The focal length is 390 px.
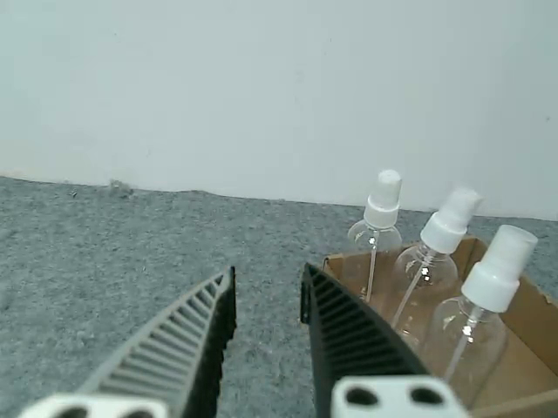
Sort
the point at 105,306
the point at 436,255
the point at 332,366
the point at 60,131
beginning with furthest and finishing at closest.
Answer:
1. the point at 60,131
2. the point at 105,306
3. the point at 436,255
4. the point at 332,366

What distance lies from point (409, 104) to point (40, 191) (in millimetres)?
558

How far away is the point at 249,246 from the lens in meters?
0.516

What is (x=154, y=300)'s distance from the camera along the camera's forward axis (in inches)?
16.99

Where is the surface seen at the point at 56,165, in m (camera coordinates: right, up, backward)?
(-0.363, 0.075, -0.646)

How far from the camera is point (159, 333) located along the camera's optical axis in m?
0.101

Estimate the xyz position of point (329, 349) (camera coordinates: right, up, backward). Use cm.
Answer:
(1.2, -3.1, -8.9)

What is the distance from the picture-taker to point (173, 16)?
20.02 inches

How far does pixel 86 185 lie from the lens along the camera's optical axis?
631mm

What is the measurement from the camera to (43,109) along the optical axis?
0.592m

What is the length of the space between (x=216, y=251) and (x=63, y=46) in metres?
0.351

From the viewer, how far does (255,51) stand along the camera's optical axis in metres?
0.527

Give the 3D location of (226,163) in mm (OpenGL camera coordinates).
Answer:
(-82, 77, -625)

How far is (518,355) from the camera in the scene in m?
0.400

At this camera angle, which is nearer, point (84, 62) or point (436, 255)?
point (436, 255)

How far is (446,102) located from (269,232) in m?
0.304

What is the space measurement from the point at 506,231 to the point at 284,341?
0.242m

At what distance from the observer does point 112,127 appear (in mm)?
602

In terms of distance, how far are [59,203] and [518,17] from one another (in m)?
0.658

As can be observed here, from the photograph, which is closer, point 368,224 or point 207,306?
point 207,306

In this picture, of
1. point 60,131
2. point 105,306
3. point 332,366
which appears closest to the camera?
point 332,366

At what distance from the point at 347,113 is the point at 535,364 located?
376mm
